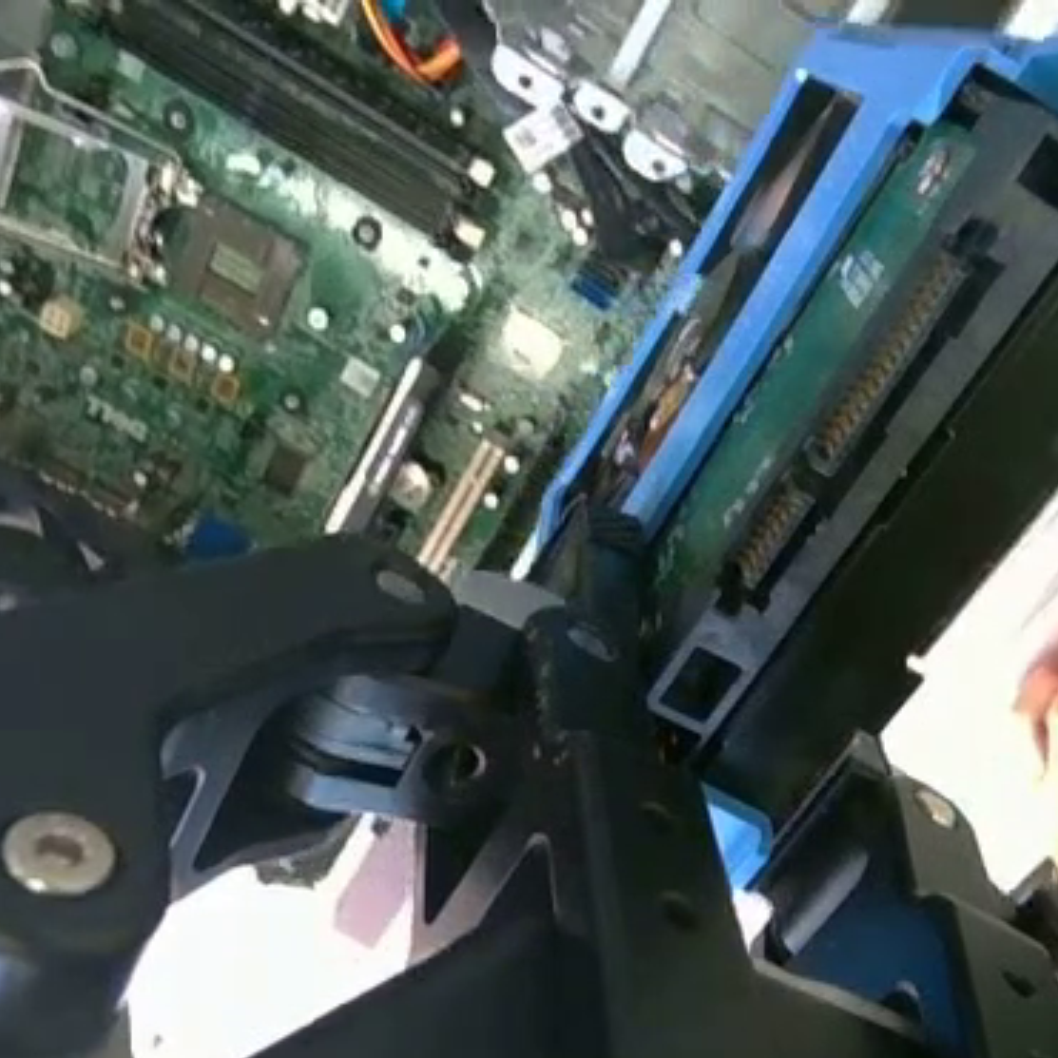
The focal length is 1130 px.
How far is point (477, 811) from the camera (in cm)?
11.3
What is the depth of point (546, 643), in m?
0.119
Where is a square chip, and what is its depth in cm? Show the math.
Position in the image: (238, 269)
Opposite edges: (181, 236), (288, 296)
Apparent span = √((288 − 181)² + (296 − 236)²) = 123 px
Actual span ≈ 4.4 cm
Distance from the camera = focal length × actual span ÷ apparent span = 1130 × 4.4 ÷ 123 = 40.4 cm
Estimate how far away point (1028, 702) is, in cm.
49.2
